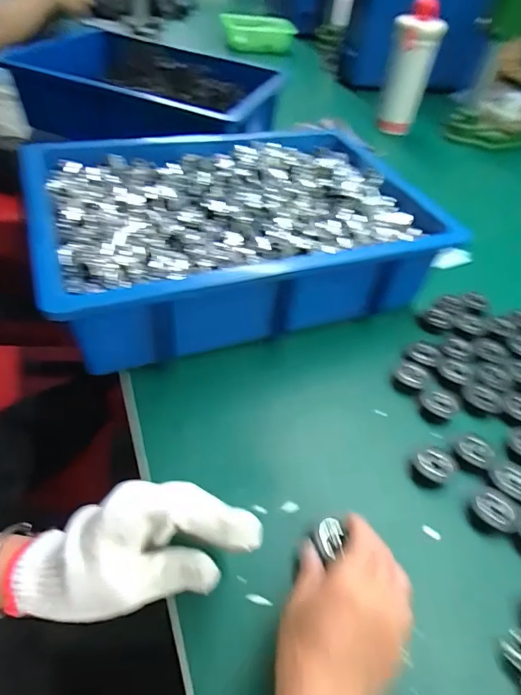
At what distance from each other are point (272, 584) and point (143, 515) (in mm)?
122

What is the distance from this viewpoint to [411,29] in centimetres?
97.3

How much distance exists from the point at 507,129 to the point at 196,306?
42.29 inches

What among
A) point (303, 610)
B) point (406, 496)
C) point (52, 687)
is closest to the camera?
point (303, 610)

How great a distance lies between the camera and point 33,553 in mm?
293

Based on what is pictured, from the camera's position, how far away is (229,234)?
0.52m

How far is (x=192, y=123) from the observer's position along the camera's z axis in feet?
2.44

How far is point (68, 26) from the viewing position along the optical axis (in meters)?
1.74

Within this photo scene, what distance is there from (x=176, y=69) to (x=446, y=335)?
0.77 metres

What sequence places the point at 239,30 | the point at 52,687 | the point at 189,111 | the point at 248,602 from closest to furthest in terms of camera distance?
the point at 248,602 < the point at 52,687 < the point at 189,111 < the point at 239,30

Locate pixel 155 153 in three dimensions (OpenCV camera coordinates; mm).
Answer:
(-149, -276, 610)

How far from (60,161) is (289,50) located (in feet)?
5.44

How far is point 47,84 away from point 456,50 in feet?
3.27

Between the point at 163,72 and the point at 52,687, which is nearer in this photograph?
the point at 52,687

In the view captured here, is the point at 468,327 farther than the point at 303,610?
Yes

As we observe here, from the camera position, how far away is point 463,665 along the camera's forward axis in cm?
30.9

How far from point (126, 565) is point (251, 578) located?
0.340ft

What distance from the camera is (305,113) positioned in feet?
3.49

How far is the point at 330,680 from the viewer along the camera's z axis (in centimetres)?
23.9

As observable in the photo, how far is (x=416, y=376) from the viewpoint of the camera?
0.46 metres

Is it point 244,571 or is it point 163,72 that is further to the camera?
point 163,72

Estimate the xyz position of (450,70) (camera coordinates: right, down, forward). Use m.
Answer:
(0.508, -0.740, 1.148)

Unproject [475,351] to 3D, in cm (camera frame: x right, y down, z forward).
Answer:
(25.8, 0.5, 51.5)
